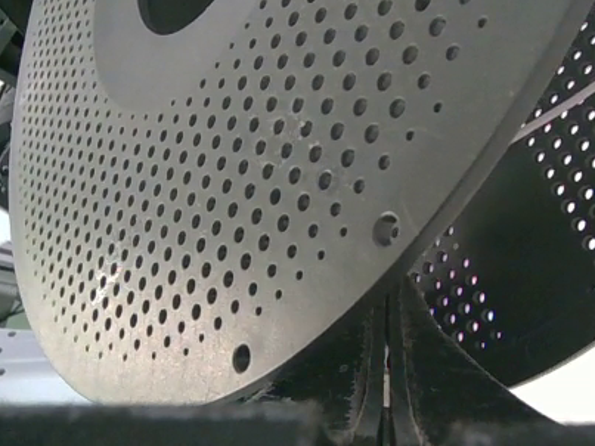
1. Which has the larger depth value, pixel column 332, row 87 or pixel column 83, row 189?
pixel column 83, row 189
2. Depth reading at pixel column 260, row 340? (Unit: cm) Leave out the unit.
9.5
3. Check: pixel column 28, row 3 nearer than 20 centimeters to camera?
no
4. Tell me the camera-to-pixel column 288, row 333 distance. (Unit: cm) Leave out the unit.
9.1
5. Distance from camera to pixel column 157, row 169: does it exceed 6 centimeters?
yes
